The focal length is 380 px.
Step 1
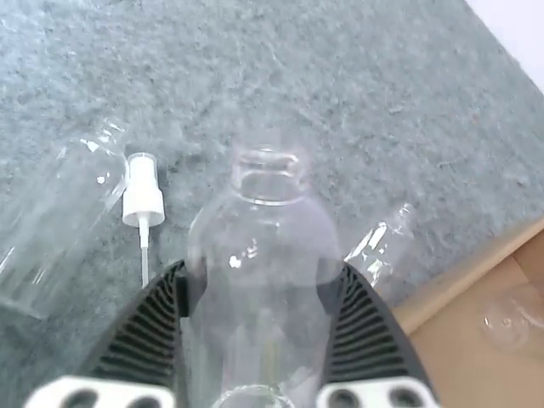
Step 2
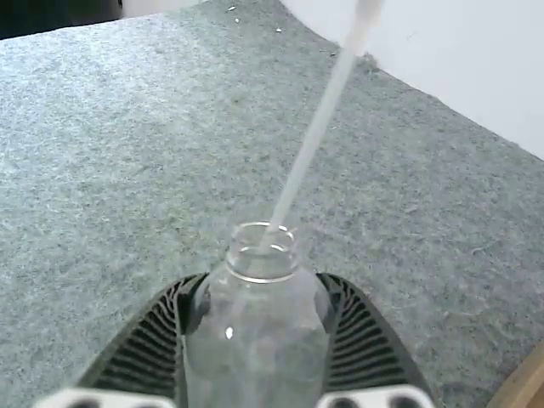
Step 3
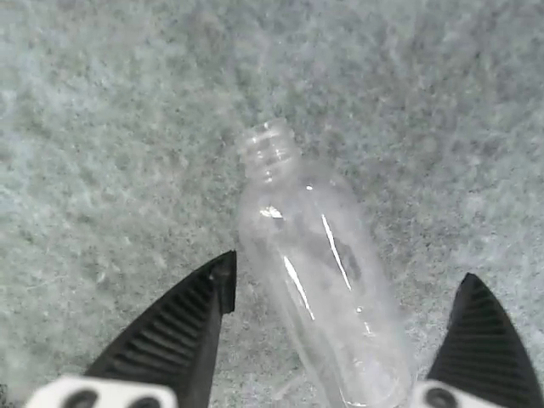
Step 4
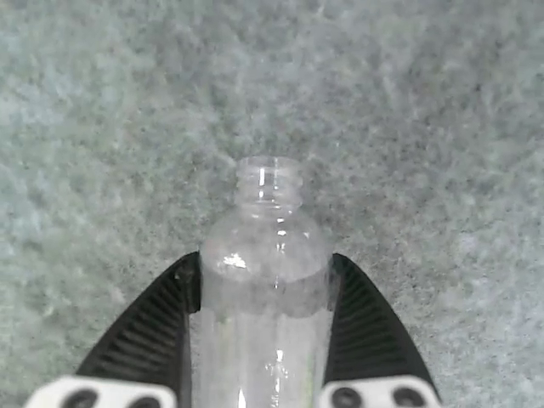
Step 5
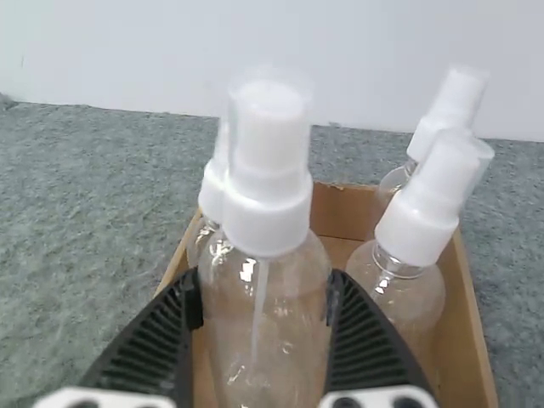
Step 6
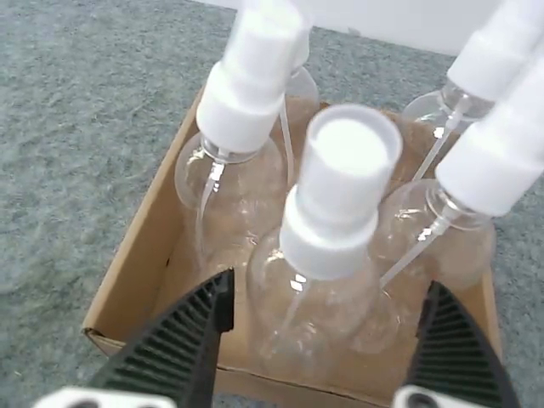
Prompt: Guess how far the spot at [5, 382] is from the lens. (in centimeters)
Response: 16.8

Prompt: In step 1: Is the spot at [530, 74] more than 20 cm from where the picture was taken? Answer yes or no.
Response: yes

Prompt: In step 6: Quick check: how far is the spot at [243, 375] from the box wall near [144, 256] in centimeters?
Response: 7.4

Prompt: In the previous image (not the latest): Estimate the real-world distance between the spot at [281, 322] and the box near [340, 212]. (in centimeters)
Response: 16.0

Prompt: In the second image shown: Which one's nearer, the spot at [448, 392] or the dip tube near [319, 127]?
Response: spot at [448, 392]

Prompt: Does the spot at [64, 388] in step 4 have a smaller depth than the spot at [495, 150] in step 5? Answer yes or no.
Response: yes

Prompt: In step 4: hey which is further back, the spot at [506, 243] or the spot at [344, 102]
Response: spot at [506, 243]

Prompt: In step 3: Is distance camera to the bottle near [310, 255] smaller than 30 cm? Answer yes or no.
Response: yes

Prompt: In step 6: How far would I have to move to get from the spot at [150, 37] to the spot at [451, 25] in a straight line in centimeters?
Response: 27.0

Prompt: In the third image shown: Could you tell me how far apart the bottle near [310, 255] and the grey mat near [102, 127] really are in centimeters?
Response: 9.3

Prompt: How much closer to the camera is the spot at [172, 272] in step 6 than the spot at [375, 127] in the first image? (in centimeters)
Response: 10.1

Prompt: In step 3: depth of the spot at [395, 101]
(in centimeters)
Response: 14.4

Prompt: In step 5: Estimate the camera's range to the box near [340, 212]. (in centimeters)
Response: 28.0

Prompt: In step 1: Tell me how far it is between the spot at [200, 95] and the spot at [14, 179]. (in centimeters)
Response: 12.8

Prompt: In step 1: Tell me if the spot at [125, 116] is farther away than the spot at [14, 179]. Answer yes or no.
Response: yes

